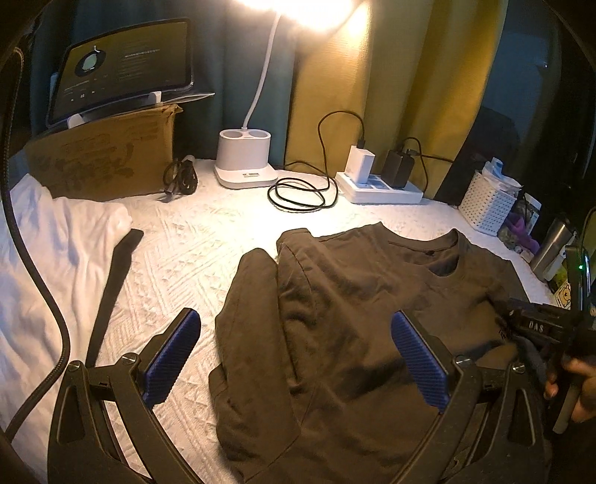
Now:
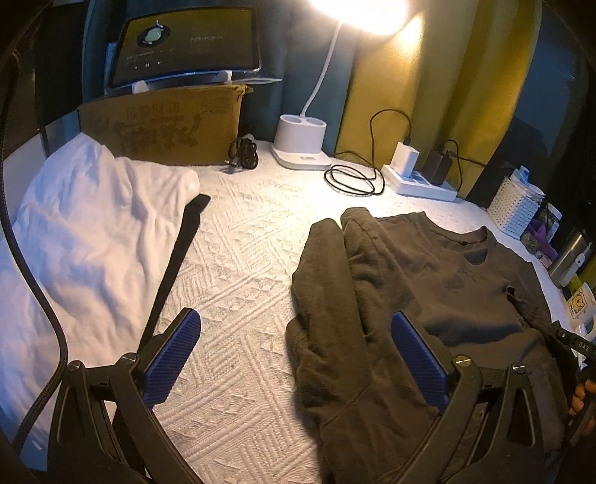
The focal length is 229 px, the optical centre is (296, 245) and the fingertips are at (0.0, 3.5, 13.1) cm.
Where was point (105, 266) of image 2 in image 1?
[45, 318]
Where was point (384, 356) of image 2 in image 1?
[318, 407]
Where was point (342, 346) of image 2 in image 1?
[263, 401]
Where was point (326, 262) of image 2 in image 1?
[248, 304]
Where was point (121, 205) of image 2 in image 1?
[60, 250]
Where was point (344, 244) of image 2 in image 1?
[275, 278]
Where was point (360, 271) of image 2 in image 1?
[291, 310]
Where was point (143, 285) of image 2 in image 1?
[76, 335]
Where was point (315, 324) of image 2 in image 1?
[232, 377]
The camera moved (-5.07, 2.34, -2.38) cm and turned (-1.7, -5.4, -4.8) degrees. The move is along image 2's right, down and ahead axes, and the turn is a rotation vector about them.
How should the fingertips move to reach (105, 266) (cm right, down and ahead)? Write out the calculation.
Same point in image 1: (45, 318)
Lens distortion: too large to triangulate
Estimated depth ≈ 13.9 cm
Right of the camera ≈ -15.7 cm
Down from the camera ≈ 1.7 cm
From the fingertips = (right, down, depth) - fingertips = (-15.7, 1.7, 13.9) - (0.0, 3.5, 13.1) = (-15.7, -1.8, 0.8) cm
Between the fingers? no
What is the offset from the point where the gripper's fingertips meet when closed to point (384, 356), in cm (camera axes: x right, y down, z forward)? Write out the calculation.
Same point in image 1: (318, 407)
Lens distortion: too large to triangulate
Estimated depth ≈ 15.4 cm
Right of the camera ≈ 6.9 cm
Down from the camera ≈ 8.6 cm
From the fingertips = (right, down, depth) - fingertips = (6.9, 8.6, 15.4) - (0.0, 3.5, 13.1) = (6.9, 5.1, 2.3) cm
Between the fingers? no
